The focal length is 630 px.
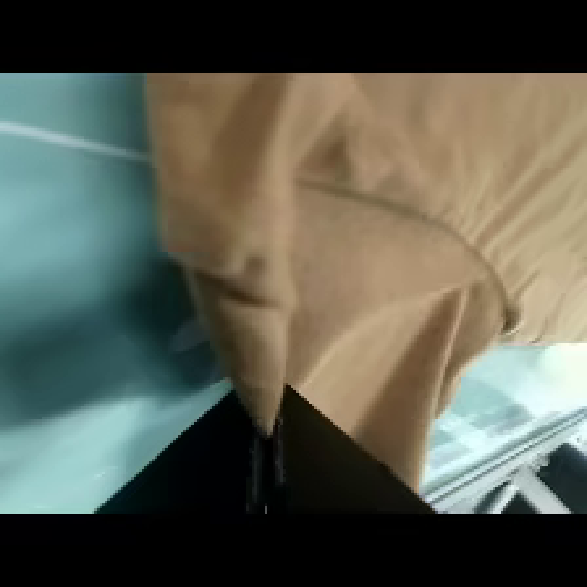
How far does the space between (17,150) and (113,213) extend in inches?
0.89

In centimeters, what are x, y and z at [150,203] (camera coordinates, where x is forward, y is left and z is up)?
(12.1, 2.3, 1.9)

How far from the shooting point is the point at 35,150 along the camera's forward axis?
0.099 meters

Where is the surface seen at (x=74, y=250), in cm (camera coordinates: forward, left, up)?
(11.5, 3.6, 1.0)

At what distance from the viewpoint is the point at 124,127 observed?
0.107 metres

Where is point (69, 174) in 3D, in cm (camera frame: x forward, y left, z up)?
(10.5, 3.4, 2.2)

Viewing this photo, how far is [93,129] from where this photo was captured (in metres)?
0.104

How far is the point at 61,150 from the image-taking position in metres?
0.102

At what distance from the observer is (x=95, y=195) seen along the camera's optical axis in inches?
4.38

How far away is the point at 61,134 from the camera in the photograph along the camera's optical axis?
0.101 meters

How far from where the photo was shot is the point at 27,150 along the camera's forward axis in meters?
0.098

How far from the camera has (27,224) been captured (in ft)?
0.347

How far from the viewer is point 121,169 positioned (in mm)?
112
